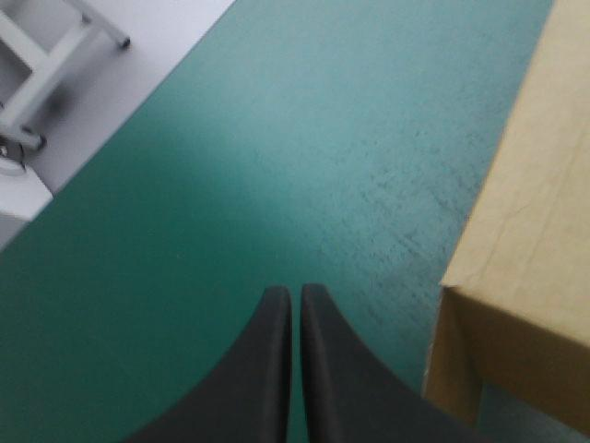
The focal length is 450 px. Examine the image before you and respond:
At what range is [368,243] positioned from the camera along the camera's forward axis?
1.349 feet

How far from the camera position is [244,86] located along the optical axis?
0.518 m

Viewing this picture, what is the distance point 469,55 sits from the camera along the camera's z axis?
0.438 metres

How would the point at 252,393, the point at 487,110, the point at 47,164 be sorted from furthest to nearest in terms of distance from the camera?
the point at 47,164 → the point at 487,110 → the point at 252,393

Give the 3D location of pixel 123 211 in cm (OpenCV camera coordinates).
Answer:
(-19.0, 1.5, 51.6)

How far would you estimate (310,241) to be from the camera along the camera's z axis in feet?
1.412

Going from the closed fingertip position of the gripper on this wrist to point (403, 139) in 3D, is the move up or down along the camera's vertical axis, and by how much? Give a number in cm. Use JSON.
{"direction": "up", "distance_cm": 8.7}

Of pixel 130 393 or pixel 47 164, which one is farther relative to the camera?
pixel 47 164

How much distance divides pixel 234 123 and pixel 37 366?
1.087ft

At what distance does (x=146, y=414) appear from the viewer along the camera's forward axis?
1.402 feet

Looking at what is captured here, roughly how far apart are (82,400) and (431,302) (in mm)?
349

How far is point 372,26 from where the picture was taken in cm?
48.6

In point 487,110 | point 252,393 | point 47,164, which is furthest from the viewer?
point 47,164

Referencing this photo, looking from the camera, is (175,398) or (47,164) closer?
(175,398)

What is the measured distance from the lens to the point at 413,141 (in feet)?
1.405

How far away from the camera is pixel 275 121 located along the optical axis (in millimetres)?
488

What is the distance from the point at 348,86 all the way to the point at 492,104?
13.8 cm

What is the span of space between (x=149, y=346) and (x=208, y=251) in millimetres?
107

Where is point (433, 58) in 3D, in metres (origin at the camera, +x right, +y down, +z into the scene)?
(0.139, -0.137, 0.449)

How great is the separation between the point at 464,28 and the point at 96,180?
438 mm

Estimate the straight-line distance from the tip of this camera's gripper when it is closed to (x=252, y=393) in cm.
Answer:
5.0

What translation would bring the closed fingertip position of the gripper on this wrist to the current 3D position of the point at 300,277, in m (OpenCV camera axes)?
(0.007, 0.042, 0.303)

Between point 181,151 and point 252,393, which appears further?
point 181,151

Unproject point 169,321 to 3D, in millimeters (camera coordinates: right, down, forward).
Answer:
(-120, 121, 451)

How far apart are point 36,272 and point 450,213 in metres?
0.455

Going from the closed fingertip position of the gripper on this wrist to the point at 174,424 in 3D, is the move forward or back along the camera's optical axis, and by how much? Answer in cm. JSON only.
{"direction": "back", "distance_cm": 5.8}

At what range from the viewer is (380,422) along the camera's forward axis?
6.2cm
